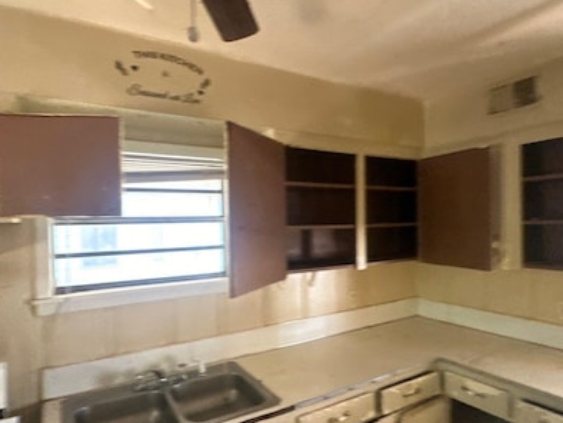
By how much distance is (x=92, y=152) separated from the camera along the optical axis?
52.3 inches

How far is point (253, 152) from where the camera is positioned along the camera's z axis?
61.6 inches

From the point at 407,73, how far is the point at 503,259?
1.14 metres

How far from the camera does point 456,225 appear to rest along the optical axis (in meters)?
2.15

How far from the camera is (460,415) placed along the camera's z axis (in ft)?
6.72

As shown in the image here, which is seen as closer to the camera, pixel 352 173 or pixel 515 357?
pixel 515 357

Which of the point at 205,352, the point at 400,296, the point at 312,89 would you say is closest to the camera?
the point at 205,352

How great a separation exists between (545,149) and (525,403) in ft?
4.33

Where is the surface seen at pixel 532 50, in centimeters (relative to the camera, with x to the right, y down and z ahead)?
(119, -76, 184)

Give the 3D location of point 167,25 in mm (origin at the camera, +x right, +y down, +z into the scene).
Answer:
(-471, -767, 1588)

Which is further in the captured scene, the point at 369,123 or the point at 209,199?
the point at 369,123

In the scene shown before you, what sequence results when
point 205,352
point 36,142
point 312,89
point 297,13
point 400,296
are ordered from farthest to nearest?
point 400,296
point 312,89
point 205,352
point 297,13
point 36,142

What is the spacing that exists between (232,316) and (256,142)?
0.91 m

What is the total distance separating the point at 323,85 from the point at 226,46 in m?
0.66

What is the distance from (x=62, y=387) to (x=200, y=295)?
672 mm

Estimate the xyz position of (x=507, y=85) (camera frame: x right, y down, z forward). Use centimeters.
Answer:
(125, -69, 213)

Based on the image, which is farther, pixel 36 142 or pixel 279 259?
pixel 279 259

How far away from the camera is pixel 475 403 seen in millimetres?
1711

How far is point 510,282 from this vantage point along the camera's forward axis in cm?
218

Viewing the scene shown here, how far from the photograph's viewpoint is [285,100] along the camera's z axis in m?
2.10

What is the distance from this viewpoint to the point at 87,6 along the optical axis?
145 centimetres

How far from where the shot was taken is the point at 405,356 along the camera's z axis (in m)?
1.89

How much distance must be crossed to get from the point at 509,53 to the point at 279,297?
1678mm
